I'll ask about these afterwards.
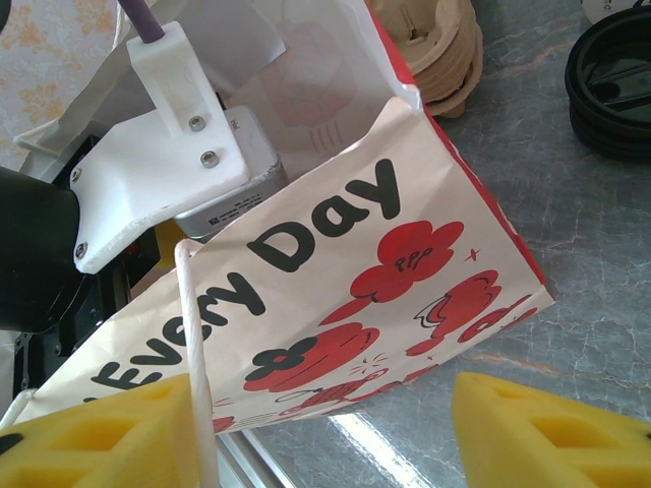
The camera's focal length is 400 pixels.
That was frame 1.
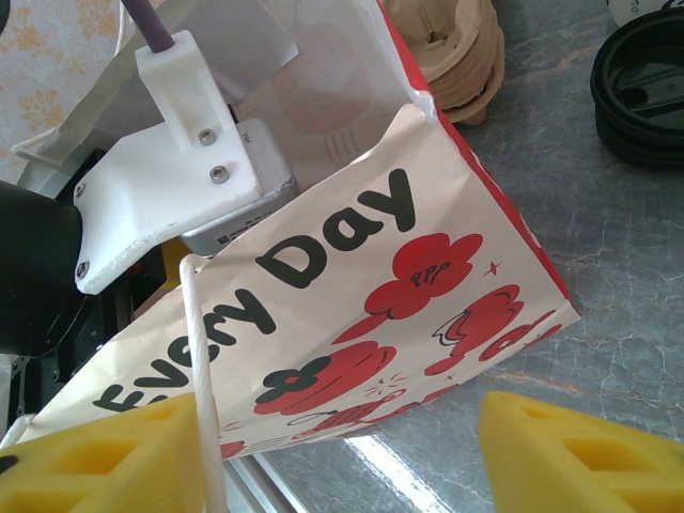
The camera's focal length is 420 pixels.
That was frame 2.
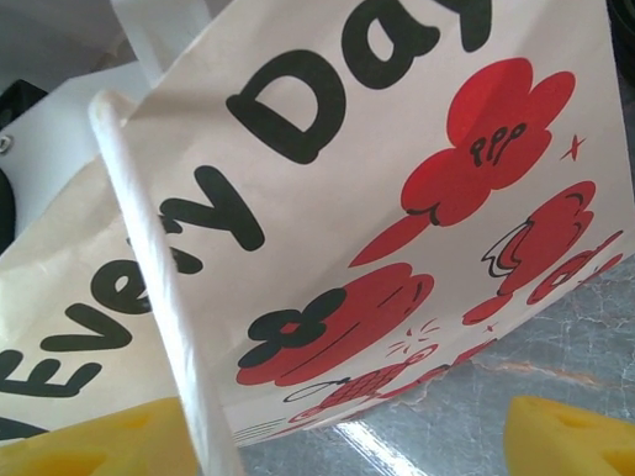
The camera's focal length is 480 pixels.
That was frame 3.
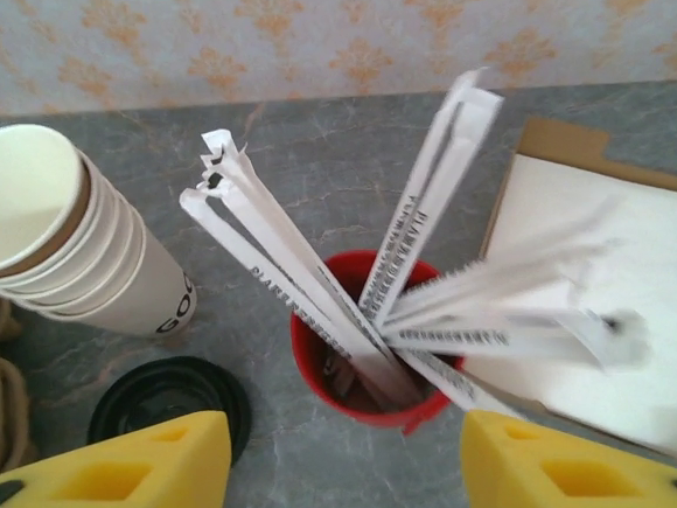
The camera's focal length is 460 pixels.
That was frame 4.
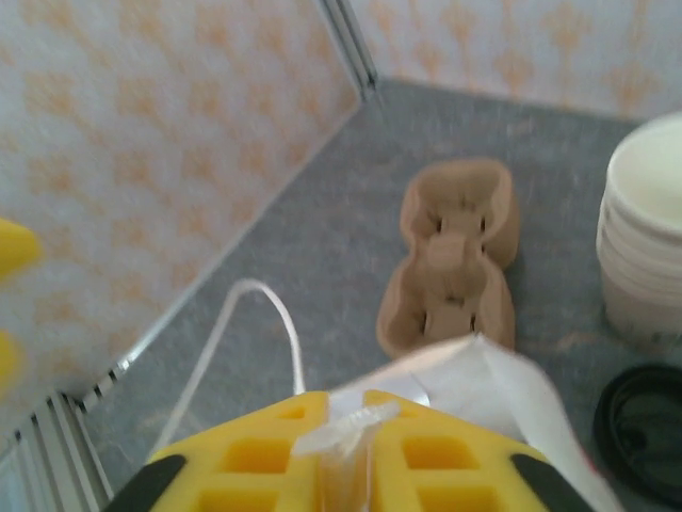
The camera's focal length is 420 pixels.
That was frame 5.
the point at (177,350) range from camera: 0.57 meters
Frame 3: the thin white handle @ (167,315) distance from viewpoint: 0.07 meters
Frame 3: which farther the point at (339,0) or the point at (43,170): the point at (43,170)
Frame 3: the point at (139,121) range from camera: 0.07 meters
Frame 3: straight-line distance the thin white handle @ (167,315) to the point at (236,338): 0.05 meters
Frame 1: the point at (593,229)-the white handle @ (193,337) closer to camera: the white handle @ (193,337)
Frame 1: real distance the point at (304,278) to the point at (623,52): 0.28 meters
